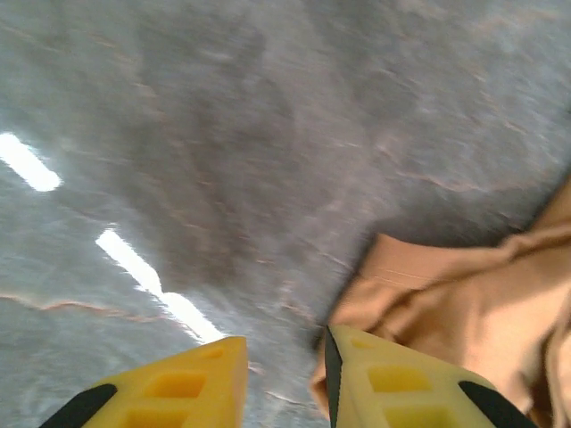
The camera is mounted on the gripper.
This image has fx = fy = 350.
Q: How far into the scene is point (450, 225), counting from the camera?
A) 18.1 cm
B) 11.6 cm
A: B) 11.6 cm
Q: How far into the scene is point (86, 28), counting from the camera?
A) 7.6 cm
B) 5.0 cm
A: A) 7.6 cm
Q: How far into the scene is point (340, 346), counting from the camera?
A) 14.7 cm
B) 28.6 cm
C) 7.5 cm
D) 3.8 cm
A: C) 7.5 cm
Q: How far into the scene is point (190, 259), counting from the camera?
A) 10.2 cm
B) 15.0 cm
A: A) 10.2 cm
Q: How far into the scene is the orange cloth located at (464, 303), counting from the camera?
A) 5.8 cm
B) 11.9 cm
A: B) 11.9 cm
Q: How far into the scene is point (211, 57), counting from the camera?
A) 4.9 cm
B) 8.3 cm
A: B) 8.3 cm
